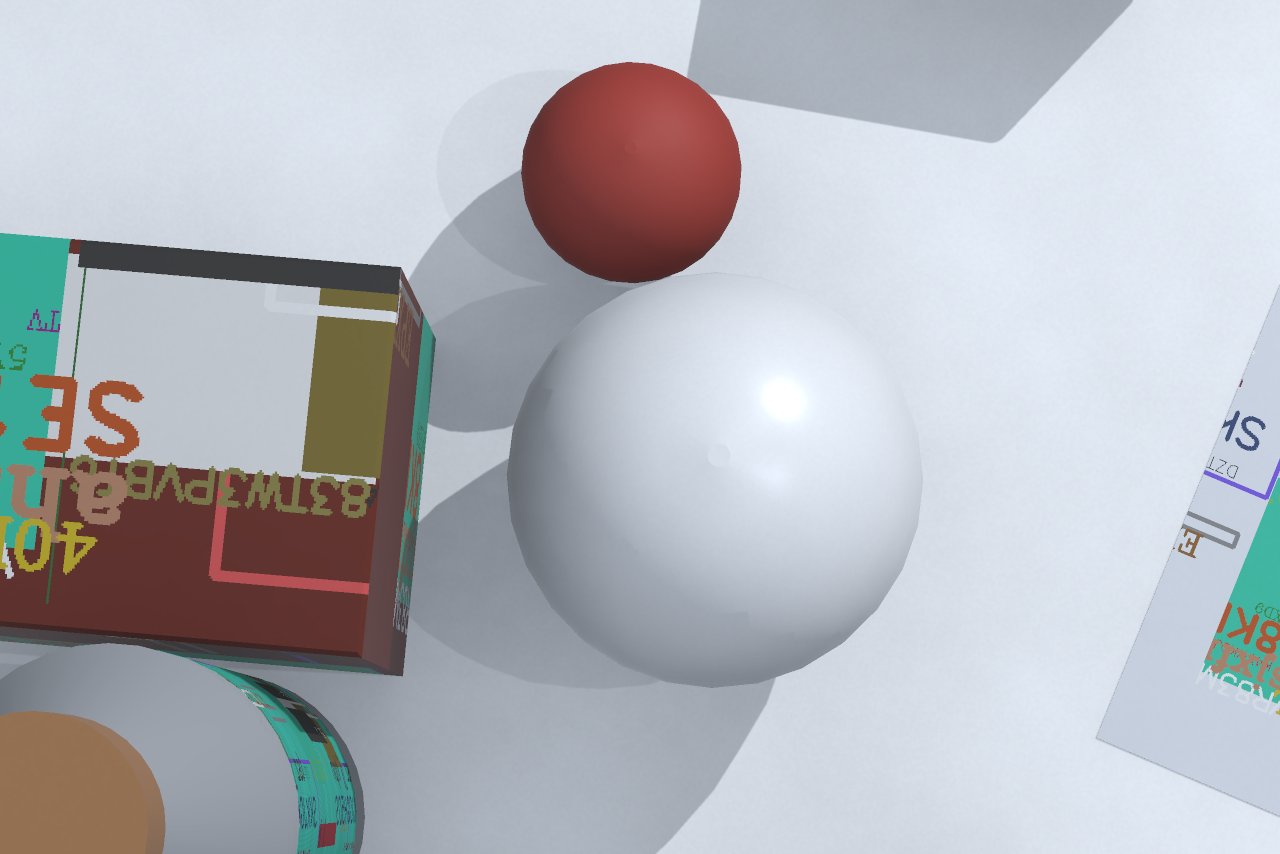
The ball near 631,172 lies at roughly 487 mm from the camera.
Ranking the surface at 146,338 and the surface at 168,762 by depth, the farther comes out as the surface at 146,338.
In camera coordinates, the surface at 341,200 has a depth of 527 mm.
